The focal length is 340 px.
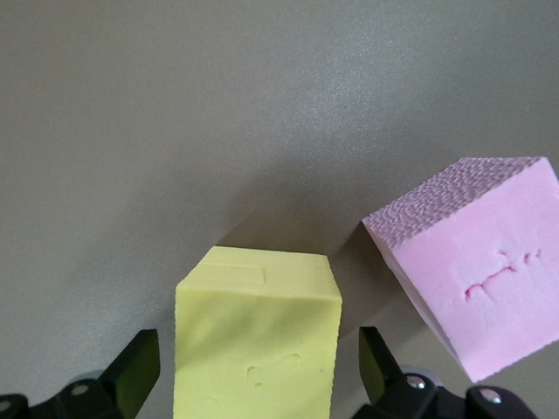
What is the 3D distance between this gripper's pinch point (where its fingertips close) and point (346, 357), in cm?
5.8

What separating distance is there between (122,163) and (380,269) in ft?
0.487

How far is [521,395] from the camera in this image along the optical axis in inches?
7.40

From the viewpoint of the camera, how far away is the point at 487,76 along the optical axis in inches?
6.43

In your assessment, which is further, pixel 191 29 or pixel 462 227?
pixel 191 29

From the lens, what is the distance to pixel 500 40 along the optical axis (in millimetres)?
161

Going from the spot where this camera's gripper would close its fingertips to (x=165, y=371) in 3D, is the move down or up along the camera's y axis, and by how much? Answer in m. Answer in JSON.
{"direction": "down", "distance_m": 0.034}

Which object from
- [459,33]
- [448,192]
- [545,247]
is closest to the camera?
[545,247]

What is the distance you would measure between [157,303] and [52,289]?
62 millimetres

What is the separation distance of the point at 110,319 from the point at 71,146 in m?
0.099

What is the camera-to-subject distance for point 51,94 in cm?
17.5

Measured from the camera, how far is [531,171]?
0.113m

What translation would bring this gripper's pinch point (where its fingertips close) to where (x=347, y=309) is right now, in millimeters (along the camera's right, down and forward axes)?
(47, -6, 21)

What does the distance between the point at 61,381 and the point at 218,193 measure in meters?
0.151

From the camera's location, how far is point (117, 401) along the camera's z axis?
0.364 ft

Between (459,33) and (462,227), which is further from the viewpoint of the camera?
(459,33)

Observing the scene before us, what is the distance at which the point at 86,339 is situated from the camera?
0.641 ft

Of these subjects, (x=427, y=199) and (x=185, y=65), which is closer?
(x=427, y=199)

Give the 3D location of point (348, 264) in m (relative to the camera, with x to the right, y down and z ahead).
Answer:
(0.036, 0.028, 0.181)

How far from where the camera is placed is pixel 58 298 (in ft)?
0.632

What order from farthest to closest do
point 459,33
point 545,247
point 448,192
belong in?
1. point 459,33
2. point 448,192
3. point 545,247

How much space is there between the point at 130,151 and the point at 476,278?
17.0 cm

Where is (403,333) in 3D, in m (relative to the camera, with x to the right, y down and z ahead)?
(0.067, 0.067, 0.185)

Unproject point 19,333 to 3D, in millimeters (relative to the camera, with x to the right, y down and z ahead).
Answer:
(-154, 72, 197)

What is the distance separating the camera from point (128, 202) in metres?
0.182

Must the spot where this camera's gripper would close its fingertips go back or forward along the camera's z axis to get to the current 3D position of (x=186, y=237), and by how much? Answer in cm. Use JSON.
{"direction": "forward", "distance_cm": 2.0}

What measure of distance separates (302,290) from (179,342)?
51 millimetres
